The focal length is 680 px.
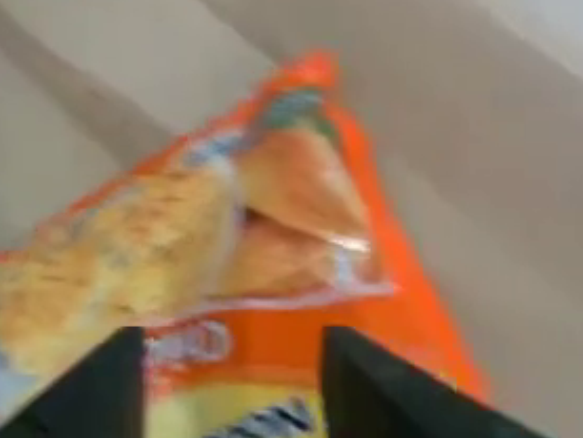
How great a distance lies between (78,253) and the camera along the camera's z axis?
0.177 m

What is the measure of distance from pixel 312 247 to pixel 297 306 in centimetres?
1.4

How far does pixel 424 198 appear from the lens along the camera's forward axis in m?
0.187

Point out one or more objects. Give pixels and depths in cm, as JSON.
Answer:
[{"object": "orange packet", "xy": [188, 293], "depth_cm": 16.6}]

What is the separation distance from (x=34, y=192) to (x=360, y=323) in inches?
4.73

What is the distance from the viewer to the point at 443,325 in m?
0.158

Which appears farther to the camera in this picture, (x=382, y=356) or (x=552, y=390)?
(x=552, y=390)

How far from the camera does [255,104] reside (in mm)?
180

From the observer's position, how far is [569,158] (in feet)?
0.594

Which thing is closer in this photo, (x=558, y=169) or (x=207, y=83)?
(x=558, y=169)

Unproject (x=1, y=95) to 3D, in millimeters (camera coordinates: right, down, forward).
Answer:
(-100, -43, 227)

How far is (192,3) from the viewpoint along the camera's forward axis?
0.216 metres

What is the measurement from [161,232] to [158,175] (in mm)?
16

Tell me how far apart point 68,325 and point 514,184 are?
0.119m

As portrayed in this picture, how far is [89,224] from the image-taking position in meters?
0.180

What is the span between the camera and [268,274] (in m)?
0.161

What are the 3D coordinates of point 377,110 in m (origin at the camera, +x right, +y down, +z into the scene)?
(0.023, -0.029, 0.195)

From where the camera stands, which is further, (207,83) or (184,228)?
(207,83)
